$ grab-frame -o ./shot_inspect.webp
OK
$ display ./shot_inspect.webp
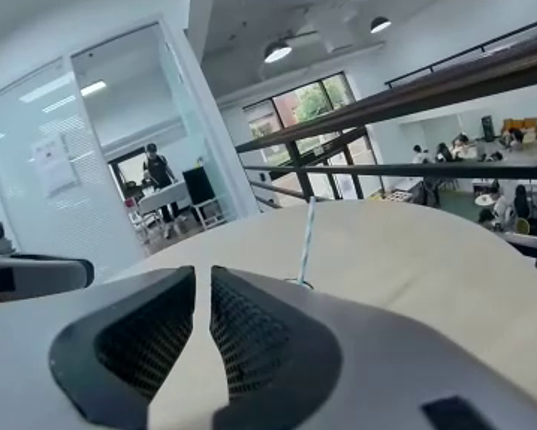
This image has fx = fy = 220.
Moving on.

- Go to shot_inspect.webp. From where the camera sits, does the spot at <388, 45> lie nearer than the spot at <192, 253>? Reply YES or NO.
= NO
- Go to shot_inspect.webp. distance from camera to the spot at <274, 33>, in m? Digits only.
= 4.2
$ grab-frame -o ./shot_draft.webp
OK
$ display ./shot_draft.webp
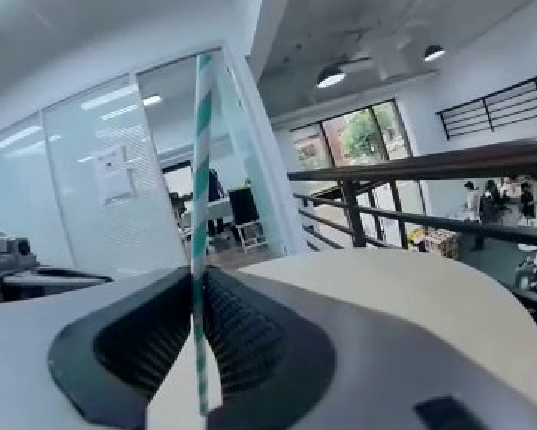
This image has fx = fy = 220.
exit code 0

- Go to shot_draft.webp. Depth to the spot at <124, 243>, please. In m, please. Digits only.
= 1.8
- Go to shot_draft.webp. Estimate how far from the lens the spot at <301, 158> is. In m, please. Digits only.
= 5.4
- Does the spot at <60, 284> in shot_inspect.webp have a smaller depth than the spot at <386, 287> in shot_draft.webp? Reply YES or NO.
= YES
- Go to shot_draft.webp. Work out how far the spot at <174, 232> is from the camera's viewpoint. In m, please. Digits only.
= 1.9
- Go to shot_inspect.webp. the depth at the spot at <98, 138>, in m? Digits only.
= 1.4
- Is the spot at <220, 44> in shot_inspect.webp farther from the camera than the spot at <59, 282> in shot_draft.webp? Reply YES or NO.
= YES
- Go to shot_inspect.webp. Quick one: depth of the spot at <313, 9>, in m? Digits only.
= 3.9
